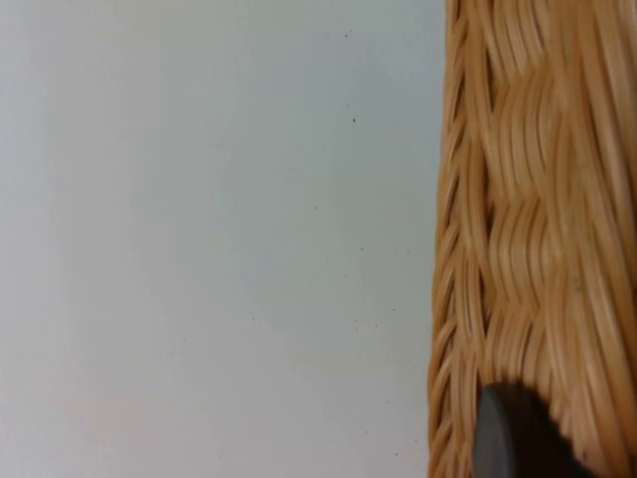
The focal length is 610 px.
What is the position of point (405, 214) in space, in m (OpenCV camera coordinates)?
(0.037, -0.016, 0.274)

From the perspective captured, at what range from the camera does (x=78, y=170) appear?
0.241 m

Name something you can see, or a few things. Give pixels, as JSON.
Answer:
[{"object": "weave", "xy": [537, 199]}]

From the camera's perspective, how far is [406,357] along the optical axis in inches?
10.33

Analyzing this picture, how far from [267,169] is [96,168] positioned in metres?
0.069

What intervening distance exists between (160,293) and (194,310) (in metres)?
0.015

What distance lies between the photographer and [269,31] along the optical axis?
0.899ft

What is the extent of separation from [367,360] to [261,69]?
0.443ft

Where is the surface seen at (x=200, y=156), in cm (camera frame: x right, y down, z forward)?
(-5.1, -3.9, 25.5)

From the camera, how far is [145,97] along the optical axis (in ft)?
0.832

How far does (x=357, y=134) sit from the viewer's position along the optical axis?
0.277m

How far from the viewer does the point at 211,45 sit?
0.871ft

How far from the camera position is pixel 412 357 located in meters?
0.263

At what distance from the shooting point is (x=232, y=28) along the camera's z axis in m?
0.270

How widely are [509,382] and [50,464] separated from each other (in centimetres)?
17.5
